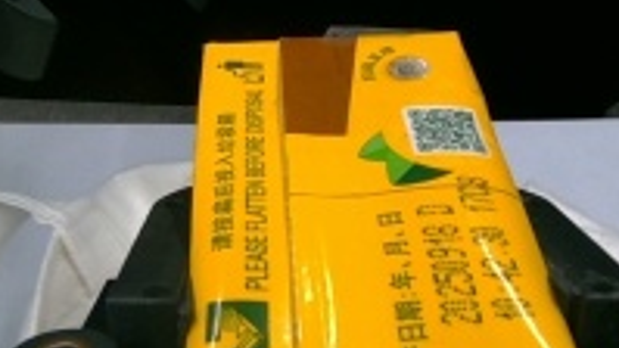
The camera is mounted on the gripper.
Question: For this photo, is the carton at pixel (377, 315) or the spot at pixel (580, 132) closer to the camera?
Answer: The carton at pixel (377, 315).

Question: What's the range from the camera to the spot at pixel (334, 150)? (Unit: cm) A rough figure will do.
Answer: 8 cm.

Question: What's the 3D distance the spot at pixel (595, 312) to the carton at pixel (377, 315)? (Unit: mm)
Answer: 22 mm.

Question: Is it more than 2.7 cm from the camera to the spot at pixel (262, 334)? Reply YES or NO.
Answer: YES.

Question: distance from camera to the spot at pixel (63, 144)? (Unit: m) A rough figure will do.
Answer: 0.37 m.

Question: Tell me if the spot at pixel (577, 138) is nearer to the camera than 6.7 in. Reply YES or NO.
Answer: NO.

